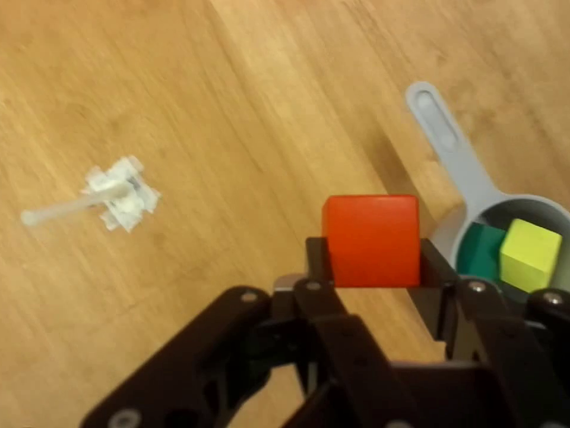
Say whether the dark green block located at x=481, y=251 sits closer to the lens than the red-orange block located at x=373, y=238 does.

no

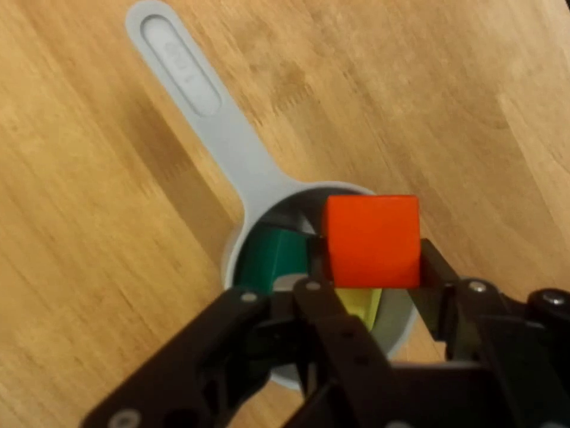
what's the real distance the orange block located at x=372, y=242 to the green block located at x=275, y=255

roughly 1.7 inches

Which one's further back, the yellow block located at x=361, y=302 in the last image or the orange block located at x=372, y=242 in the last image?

The yellow block is more distant.

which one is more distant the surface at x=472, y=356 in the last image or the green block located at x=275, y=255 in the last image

The green block located at x=275, y=255 in the last image.

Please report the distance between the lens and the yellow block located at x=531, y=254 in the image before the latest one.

10.4 inches from the camera.

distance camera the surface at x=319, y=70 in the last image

The camera is 9.1 inches from the surface at x=319, y=70 in the last image.

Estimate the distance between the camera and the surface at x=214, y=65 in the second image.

8.5 inches from the camera.

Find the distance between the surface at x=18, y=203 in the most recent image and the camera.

7.9 inches.

